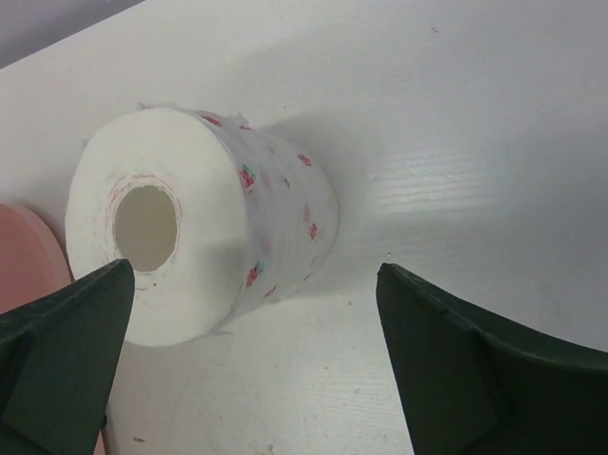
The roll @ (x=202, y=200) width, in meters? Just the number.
0.099
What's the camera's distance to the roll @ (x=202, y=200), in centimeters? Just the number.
17.9
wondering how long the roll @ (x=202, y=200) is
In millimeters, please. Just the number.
142
